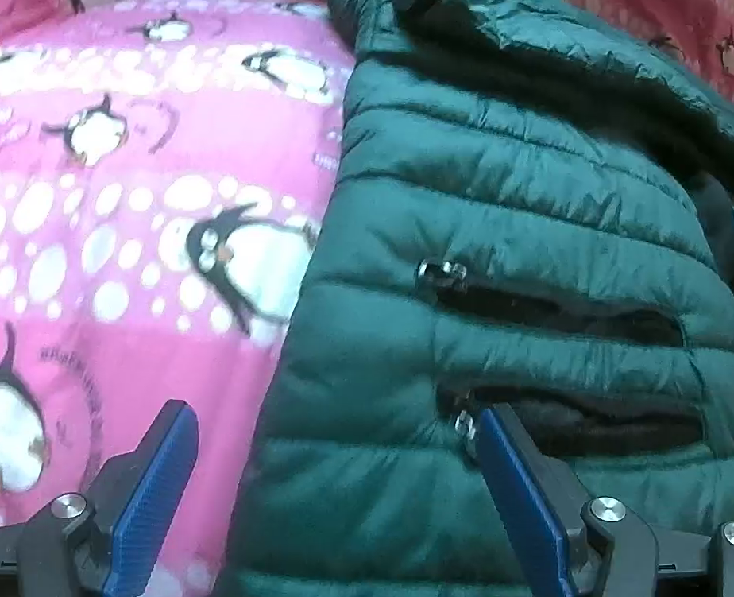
how far between the spot at pixel (x=363, y=230) and the spot at pixel (x=48, y=150)
Measure in mm. Tell me briefly. Around 155 millimeters.
Is the spot at pixel (x=536, y=483) nearer than 50 millimeters to the camera or not? (yes/no) no
The spot at pixel (x=48, y=150) nearer to the lens than the spot at pixel (x=521, y=117)? (yes/no) yes
The spot at pixel (x=363, y=230) or the spot at pixel (x=658, y=534): which one is farther away from the camera? Tell me briefly. The spot at pixel (x=363, y=230).
Could you work out the distance between the spot at pixel (x=536, y=483) and the spot at pixel (x=692, y=350)? Measure in mm. Tell me briefly. About 138 millimeters.
Give the depth of the spot at pixel (x=692, y=350) relative to the camera. Measure in mm. Tell me briefly. 172 millimeters, roughly.
How distant is the spot at pixel (x=496, y=292) from the spot at pixel (x=658, y=534)? Measure in mm. Tell me briefly. Around 111 millimeters, point to point.
What distance separates the spot at pixel (x=496, y=292) from the camera? Measure in mm. Answer in a sentence. It's roughly 171 millimeters from the lens.
